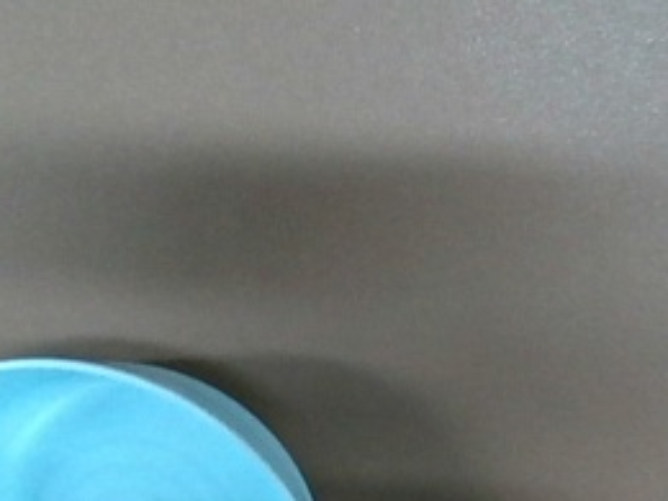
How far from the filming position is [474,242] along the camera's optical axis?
23.5 cm

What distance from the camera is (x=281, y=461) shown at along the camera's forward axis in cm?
22.7

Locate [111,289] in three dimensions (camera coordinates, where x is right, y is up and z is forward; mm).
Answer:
(-54, -10, 250)

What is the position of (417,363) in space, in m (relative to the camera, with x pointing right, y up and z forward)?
(0.020, -0.028, 0.240)

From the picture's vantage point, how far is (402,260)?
9.36 inches

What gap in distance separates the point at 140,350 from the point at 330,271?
5.3cm

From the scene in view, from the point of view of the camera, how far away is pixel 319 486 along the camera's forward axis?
24.9 centimetres

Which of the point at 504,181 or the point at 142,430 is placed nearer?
the point at 504,181

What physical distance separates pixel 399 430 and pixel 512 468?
0.097 ft

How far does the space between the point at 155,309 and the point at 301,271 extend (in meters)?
0.04

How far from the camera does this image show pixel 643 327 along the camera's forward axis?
0.23 meters

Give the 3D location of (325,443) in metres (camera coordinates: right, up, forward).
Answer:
(-0.002, -0.049, 0.247)

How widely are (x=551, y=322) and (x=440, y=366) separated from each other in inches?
1.13

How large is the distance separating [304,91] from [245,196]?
28mm

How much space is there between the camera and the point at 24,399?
0.807 ft

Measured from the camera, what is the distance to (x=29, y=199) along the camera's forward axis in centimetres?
25.1

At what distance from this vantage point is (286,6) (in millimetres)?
236

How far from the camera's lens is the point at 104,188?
0.812 ft

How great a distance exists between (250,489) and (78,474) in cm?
4.5
